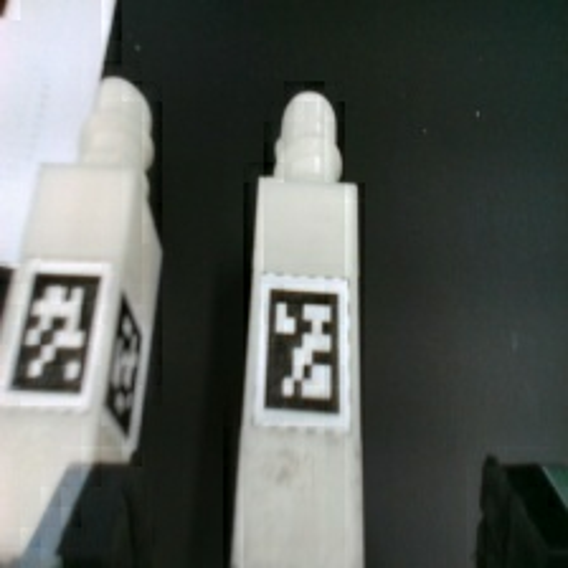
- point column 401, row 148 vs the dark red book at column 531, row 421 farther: No dark red book in this image.
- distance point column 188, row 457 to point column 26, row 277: 0.055 meters.
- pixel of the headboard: Not in the image.
